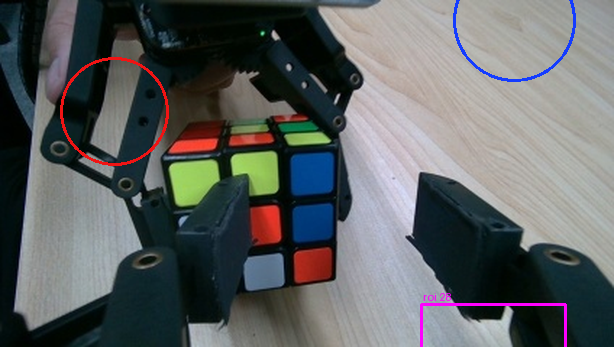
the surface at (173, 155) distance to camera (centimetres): 9.9
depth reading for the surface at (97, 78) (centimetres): 11.1
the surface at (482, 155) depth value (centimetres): 21.2
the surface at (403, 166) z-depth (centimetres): 20.0
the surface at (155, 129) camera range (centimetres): 11.4
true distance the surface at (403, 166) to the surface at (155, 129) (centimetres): 14.5
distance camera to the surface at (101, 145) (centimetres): 18.5
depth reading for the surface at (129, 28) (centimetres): 12.3
